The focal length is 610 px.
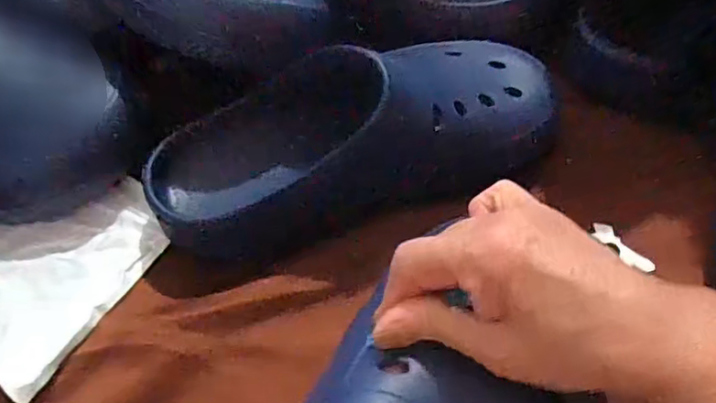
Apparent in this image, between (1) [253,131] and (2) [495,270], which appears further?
(1) [253,131]

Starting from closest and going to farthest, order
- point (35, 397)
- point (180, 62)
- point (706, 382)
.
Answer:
point (706, 382) < point (35, 397) < point (180, 62)

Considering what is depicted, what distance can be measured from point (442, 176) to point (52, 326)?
23.8 cm

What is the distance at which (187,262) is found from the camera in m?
0.381

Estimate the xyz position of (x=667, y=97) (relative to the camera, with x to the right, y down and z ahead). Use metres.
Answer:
(0.210, -0.070, 0.413)

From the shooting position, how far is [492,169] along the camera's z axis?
0.373 meters

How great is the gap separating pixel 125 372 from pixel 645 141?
366 millimetres

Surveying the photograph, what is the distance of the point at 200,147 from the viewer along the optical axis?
37.1 cm

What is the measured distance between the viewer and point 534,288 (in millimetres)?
225

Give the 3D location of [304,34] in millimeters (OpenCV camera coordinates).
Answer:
(-32, -100, 366)

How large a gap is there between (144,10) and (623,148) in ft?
1.087

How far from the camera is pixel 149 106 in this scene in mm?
373

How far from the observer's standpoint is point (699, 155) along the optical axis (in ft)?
1.305

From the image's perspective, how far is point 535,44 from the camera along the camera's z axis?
0.446 meters

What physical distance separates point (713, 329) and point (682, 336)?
0.015m

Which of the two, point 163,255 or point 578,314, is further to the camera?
point 163,255

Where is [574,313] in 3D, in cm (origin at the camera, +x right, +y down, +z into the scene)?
(7.9, 4.1, 22.1)

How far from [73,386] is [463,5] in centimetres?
35.3

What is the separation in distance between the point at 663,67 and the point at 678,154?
0.195 feet

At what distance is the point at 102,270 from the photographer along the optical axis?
0.366 m

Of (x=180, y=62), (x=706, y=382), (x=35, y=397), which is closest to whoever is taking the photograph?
(x=706, y=382)

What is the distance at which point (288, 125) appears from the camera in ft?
1.221

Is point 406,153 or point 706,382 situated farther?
point 406,153
